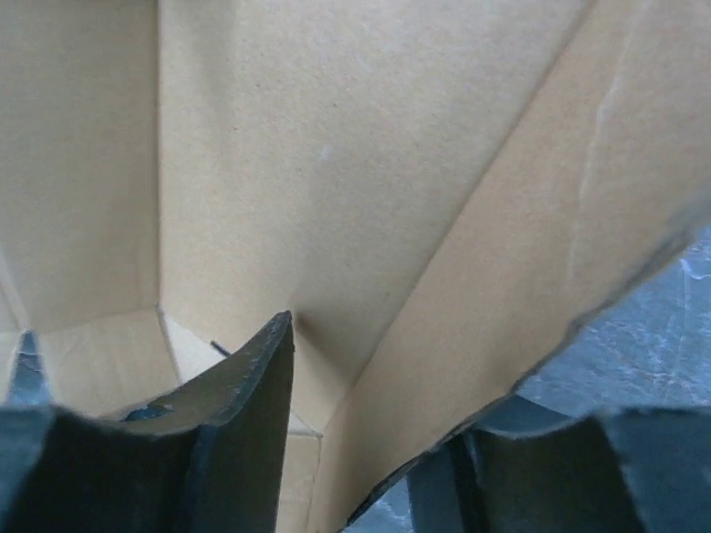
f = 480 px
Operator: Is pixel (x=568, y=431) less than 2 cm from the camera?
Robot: no
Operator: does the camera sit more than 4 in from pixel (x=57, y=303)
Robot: yes
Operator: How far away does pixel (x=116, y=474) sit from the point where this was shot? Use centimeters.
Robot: Roughly 4 cm from the viewpoint.
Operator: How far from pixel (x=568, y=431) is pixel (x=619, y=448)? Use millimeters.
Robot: Somewhere around 7 mm.
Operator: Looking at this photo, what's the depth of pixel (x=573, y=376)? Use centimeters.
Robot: Depth: 21 cm.
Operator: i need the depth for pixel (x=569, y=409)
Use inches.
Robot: 8 in.
